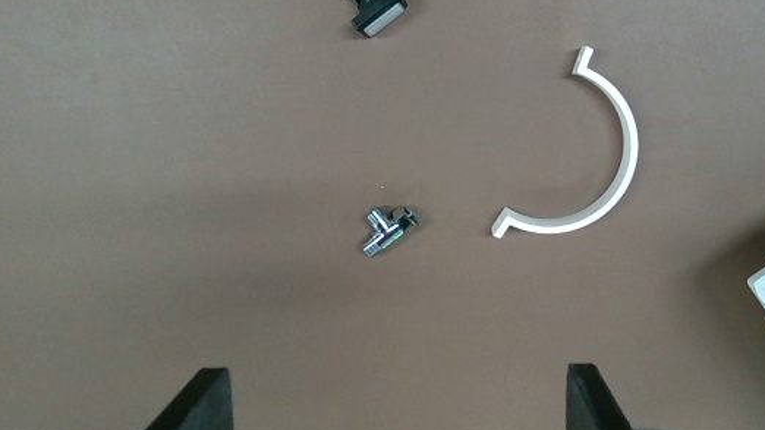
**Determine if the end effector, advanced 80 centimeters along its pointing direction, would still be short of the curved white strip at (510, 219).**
Nope

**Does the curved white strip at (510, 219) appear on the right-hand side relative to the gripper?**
Yep

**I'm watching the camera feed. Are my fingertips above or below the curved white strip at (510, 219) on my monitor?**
Below

